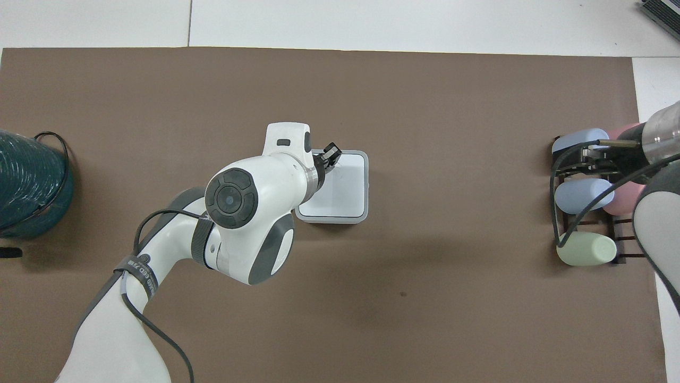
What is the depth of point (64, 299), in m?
0.829
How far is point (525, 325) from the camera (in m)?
0.847
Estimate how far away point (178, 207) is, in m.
0.501
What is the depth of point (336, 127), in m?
0.902
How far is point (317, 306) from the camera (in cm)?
84.7
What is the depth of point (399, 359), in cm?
82.6
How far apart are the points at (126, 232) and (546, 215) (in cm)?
100.1
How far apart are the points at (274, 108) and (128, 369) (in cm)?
67.3
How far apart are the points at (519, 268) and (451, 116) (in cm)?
40.1
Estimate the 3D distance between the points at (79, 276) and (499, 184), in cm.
101.9
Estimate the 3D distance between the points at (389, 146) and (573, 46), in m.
0.550
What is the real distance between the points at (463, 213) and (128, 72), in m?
0.910
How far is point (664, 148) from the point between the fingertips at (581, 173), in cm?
19.8
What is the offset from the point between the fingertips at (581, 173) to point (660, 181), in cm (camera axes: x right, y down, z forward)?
-11.5, 2.1, -27.3
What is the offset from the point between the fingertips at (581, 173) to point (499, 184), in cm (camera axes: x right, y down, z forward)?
0.7, 1.3, 31.3
